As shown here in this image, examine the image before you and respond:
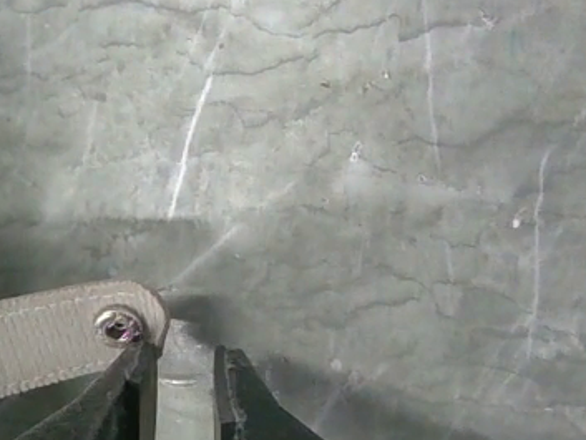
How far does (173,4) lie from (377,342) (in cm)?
8.0

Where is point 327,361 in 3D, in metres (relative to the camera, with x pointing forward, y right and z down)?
(0.153, 0.007, 0.030)

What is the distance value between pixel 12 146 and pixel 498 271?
0.108 metres

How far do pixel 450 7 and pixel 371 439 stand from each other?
87mm

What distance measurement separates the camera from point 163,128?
15.1 centimetres

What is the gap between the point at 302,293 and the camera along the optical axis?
15.1 cm

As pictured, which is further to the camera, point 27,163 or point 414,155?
point 27,163

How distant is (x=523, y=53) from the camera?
132 mm

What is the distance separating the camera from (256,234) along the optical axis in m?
0.151

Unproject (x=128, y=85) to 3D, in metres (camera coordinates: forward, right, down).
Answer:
(0.151, -0.035, -0.028)

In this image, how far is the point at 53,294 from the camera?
150mm

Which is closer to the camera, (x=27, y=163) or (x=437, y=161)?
(x=437, y=161)

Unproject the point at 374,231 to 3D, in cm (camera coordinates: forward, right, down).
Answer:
(14.5, 1.6, 0.3)

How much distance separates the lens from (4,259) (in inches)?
6.61

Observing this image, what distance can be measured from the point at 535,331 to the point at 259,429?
0.067 meters

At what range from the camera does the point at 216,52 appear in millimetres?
145

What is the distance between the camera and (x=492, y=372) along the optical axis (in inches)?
5.70

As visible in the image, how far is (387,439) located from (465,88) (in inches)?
2.87

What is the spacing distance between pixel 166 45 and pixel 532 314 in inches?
3.50

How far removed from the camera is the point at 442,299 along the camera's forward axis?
0.144 metres
